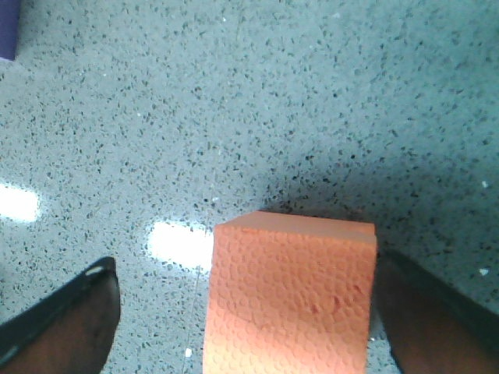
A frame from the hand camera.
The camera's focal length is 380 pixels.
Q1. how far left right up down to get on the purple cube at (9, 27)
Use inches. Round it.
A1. 6 inches left and 3 inches up to line up with the purple cube at (9, 27).

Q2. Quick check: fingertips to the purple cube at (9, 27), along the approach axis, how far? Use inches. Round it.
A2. 6 inches ahead.

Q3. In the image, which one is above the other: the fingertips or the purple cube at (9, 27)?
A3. The purple cube at (9, 27) appears above the fingertips in the image.

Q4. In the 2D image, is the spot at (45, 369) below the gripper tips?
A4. Yes.

